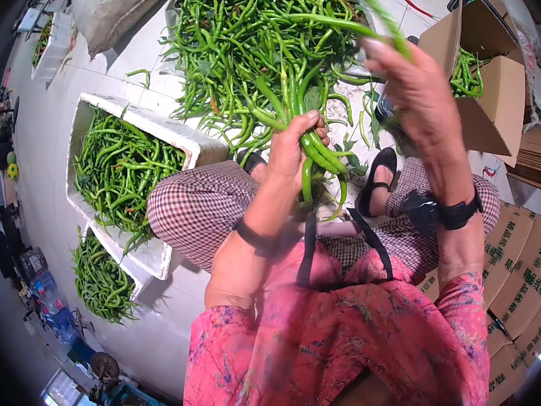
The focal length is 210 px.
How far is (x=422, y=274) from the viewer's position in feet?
1.122

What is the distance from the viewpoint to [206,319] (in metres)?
0.255

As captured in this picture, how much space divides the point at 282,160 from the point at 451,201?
21.5cm

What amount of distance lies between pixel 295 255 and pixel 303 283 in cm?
7.2

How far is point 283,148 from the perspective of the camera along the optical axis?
0.851 ft

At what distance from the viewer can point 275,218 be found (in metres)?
0.293

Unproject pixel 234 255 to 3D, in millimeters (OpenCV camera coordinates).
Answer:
(-54, 78, 300)

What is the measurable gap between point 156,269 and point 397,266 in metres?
0.661

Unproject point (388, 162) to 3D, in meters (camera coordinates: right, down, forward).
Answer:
(0.383, -0.126, 0.589)

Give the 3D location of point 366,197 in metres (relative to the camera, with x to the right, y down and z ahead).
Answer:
(0.304, -0.014, 0.608)

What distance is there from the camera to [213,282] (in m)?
0.310

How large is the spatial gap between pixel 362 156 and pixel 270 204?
474 mm

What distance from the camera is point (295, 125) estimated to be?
25.1cm

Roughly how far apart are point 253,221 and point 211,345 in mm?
184

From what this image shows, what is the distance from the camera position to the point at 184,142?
1.405 feet

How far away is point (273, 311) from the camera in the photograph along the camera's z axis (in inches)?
10.43

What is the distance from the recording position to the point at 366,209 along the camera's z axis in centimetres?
60.8
